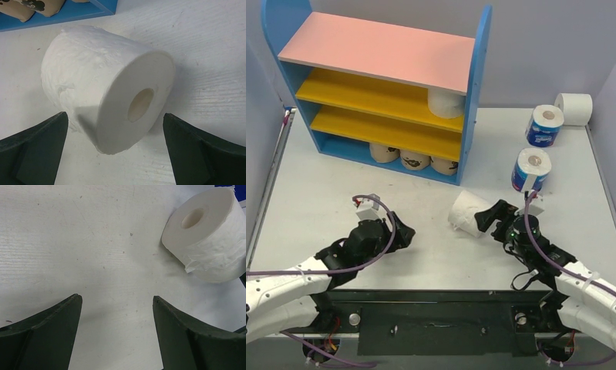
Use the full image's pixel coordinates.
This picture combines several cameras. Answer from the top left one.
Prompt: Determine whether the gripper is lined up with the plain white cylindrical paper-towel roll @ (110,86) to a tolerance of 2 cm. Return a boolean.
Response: false

